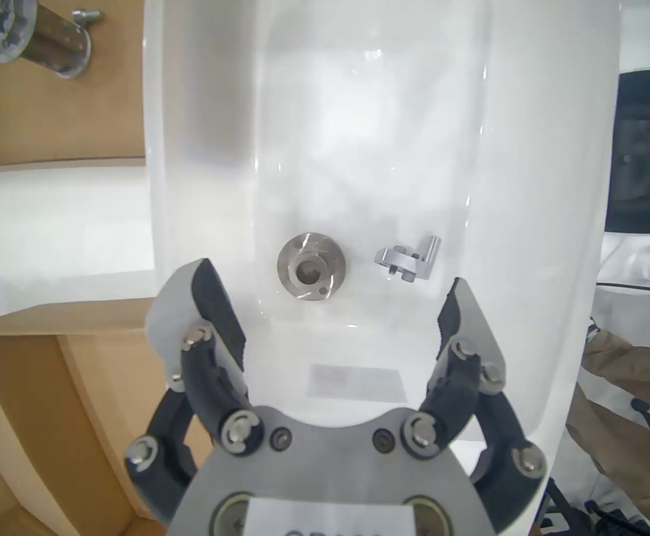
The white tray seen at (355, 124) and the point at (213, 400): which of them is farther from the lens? the white tray seen at (355, 124)
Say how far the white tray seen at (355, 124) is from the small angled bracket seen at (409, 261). 11.0 centimeters
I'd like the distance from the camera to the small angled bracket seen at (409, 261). 18.5 centimeters
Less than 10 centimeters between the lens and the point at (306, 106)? no
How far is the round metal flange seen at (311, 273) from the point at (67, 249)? 24.4 centimeters
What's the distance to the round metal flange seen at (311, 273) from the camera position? 19.0 centimeters
